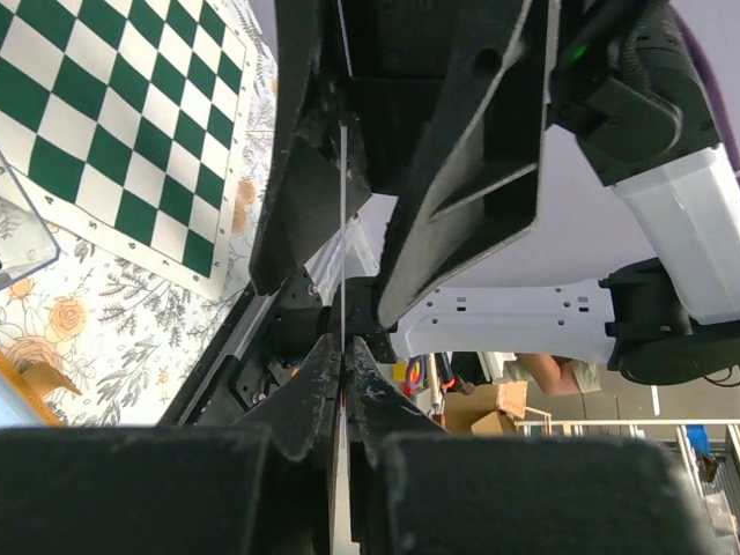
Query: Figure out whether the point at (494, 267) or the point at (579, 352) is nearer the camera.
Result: the point at (579, 352)
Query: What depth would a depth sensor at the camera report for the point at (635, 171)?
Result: roughly 0.282 meters
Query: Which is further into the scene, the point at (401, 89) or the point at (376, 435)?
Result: the point at (401, 89)
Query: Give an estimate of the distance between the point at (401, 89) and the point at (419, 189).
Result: roughly 0.060 meters
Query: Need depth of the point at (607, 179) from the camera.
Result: roughly 0.289 meters
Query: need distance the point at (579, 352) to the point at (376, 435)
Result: roughly 0.405 meters
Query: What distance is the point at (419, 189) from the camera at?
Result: roughly 0.145 meters
